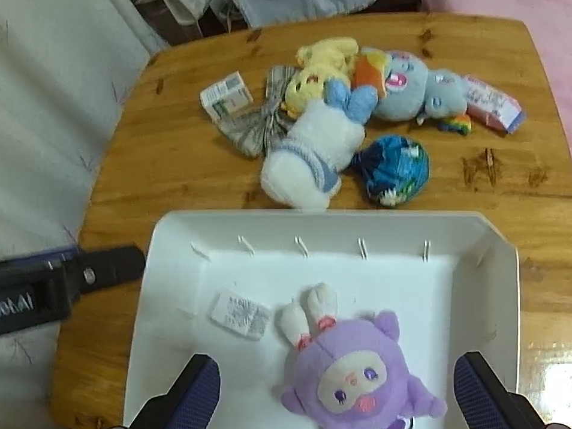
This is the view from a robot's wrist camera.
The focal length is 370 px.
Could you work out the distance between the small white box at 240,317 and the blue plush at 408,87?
11.5 inches
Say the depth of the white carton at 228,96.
15.8 inches
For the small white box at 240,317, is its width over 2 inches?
no
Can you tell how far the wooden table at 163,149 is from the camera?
16.0 inches
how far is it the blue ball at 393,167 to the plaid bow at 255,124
6.7 inches
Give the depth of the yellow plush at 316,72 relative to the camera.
14.5 inches
